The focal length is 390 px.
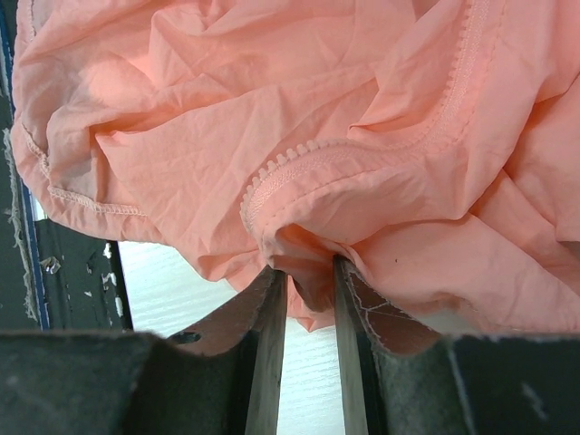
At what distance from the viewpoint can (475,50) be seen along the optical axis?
128mm

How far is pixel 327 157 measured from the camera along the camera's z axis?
12.4 centimetres

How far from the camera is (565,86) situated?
0.113 metres

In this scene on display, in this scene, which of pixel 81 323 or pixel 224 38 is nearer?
pixel 224 38

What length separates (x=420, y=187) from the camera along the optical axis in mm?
121

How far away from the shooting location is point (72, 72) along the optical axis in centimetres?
25.9

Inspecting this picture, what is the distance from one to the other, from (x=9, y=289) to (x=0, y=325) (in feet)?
0.080

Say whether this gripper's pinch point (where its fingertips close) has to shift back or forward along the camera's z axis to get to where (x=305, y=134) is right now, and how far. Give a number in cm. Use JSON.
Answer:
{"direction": "forward", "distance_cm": 2.3}

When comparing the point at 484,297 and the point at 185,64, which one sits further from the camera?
the point at 185,64

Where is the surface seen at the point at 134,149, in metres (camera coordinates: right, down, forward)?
(-0.078, -0.035, 0.202)

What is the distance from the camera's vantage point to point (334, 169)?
12.1 centimetres

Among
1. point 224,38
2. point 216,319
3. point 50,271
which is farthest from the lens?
point 50,271

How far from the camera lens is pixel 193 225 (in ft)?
0.599

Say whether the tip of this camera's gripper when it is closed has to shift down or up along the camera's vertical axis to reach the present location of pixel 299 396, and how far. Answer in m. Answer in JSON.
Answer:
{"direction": "down", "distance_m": 0.068}

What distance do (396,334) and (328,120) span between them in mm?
117

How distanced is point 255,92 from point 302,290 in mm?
93

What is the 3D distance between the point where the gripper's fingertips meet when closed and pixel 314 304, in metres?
0.018

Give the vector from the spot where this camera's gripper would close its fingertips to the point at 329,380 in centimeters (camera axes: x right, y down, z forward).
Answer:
(1.1, 5.8, 3.1)

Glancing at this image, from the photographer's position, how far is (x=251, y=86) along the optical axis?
8.04 inches

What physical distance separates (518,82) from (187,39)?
166mm

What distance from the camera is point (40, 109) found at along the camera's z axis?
258 millimetres

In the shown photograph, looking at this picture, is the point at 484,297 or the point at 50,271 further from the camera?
the point at 50,271

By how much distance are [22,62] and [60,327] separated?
0.542 ft

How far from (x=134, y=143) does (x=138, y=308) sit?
0.093 m

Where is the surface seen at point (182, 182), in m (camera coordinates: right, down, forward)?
(-0.051, -0.017, 0.191)

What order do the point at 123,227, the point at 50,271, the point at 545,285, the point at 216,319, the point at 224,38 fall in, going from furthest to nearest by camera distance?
the point at 50,271, the point at 123,227, the point at 224,38, the point at 545,285, the point at 216,319

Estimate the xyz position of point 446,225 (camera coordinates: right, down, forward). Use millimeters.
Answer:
(54, 3, 132)
